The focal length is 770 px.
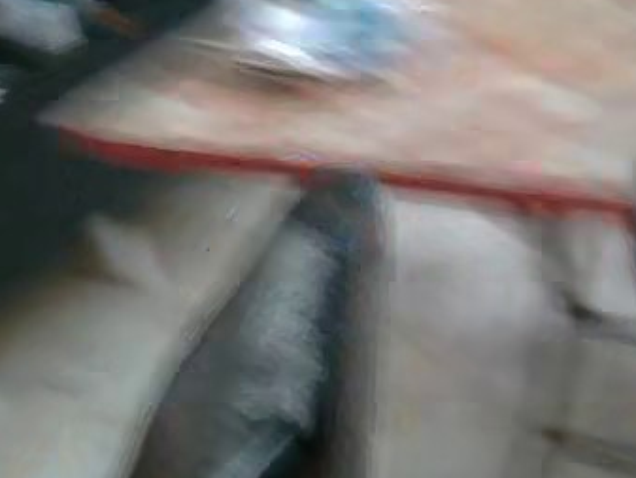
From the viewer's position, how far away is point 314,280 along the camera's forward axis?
68 millimetres

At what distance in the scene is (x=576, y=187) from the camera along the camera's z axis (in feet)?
1.306

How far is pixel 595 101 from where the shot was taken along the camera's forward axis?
0.484m

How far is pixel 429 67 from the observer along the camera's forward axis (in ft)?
1.780

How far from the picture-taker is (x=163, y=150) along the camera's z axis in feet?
1.744

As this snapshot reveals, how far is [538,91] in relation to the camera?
509 mm

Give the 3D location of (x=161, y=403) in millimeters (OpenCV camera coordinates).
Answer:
(-12, 13, 63)

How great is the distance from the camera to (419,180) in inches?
17.22

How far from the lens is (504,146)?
1.477 feet

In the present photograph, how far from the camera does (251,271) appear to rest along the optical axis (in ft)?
0.231

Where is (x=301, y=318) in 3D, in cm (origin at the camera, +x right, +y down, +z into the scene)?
(-0.1, 0.7, 6.4)

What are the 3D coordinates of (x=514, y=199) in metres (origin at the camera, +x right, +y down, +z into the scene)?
(0.107, -0.022, 0.410)
